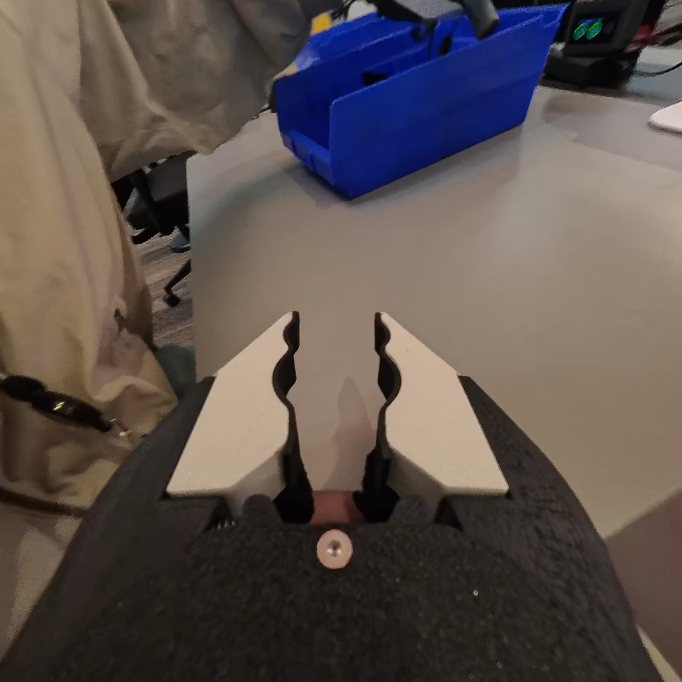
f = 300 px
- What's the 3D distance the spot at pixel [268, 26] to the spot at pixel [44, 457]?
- My estimate is 46.3 cm.
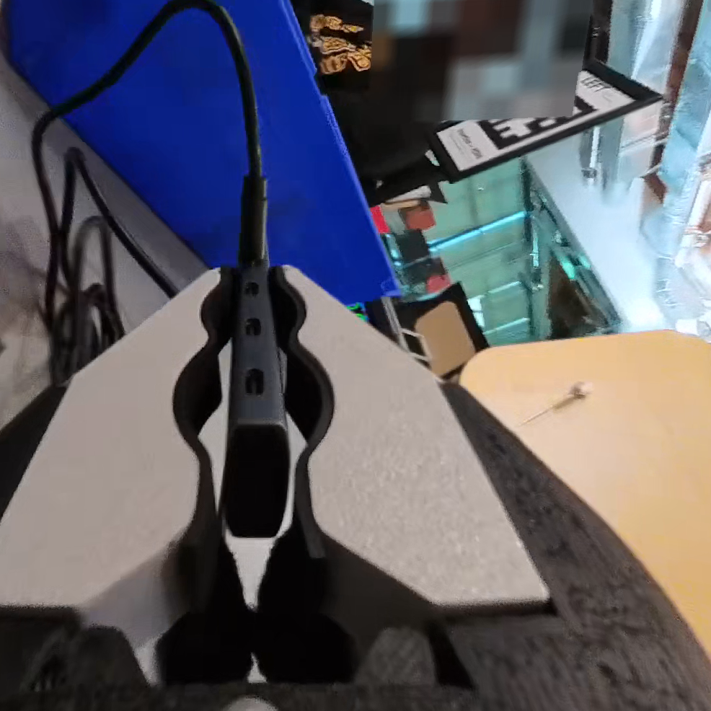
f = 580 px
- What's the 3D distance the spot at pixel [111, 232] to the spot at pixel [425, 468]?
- My estimate is 20.2 cm.
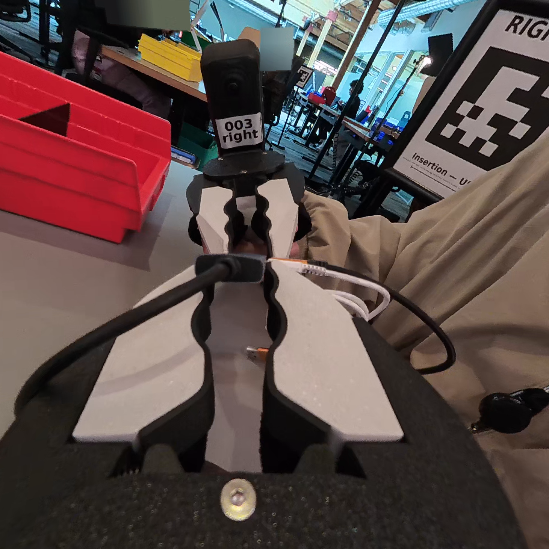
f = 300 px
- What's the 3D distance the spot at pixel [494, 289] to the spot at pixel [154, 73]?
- My estimate is 161.8 cm.
